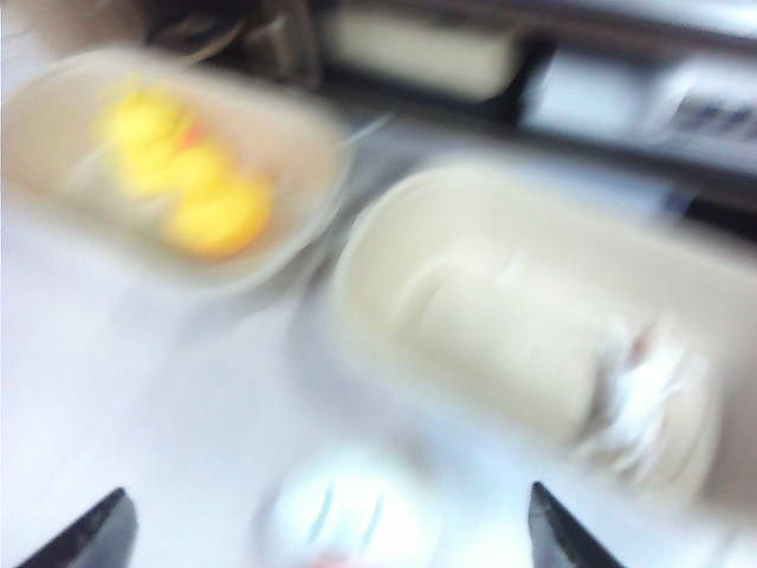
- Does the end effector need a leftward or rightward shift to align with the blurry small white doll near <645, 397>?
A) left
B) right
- B
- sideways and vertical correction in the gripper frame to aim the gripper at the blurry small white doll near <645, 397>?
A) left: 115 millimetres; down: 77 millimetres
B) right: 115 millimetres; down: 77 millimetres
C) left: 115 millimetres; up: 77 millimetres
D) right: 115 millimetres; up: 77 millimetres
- B
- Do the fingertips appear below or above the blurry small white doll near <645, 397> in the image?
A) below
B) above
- A
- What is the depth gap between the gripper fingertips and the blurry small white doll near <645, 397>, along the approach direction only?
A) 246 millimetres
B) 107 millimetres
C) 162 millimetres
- B
